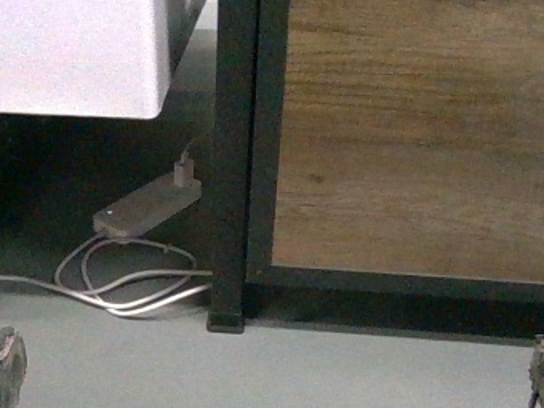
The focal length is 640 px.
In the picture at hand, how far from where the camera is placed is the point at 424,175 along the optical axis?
75.2cm

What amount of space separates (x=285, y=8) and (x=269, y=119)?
120mm

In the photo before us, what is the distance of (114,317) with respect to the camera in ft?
2.892

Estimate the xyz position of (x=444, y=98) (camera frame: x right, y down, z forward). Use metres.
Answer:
(0.183, -0.113, 0.704)

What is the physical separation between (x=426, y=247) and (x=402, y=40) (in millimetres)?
260

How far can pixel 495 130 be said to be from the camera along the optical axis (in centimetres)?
72.1

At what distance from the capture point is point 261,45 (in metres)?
0.662

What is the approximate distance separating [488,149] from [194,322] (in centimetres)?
44.0

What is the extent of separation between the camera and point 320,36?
2.207 ft

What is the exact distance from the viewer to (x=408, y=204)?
773 millimetres

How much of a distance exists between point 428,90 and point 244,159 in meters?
0.212

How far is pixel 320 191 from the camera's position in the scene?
0.766 m

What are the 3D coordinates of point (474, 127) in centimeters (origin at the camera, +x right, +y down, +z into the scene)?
(22.0, -8.3, 71.9)

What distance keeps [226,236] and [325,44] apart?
0.260m

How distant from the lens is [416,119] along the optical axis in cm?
71.7

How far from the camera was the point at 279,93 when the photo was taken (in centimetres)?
69.3

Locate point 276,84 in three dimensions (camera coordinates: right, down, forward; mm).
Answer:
(3, -127, 686)
